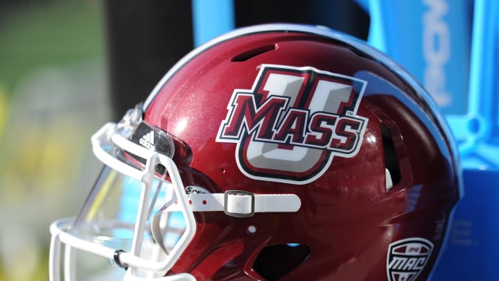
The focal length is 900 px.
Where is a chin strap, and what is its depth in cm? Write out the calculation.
Position in the image: (240, 202)
Endpoints: (164, 209), (300, 202)
Size in the image = √((300 - 164)² + (209 - 202)²) = 136 px
Physical size ≈ 11.9 cm
Depth = focal length × physical size / size in the image = 900 × 11.9 / 136 = 78.8 cm
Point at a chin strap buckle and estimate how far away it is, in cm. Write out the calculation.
Position in the image: (239, 203)
Endpoints: (224, 200), (254, 207)
Size in the image = √((254 - 224)² + (207 - 200)²) = 31 px
Physical size ≈ 2.7 cm
Depth = focal length × physical size / size in the image = 900 × 2.7 / 31 = 78.4 cm
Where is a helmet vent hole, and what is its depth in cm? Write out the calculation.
Position in the image: (390, 155)
Endpoints: (382, 123), (396, 183)
Size in the image = √((396 - 382)² + (183 - 123)²) = 62 px
Physical size ≈ 5.6 cm
Depth = focal length × physical size / size in the image = 900 × 5.6 / 62 = 81.3 cm
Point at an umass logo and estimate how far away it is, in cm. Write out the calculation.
Position in the image: (293, 123)
Endpoints: (217, 141), (358, 105)
Size in the image = √((358 - 217)² + (141 - 105)²) = 146 px
Physical size ≈ 12.9 cm
Depth = focal length × physical size / size in the image = 900 × 12.9 / 146 = 79.5 cm
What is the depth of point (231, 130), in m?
0.796
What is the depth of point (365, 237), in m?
0.813
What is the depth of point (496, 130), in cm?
98.6
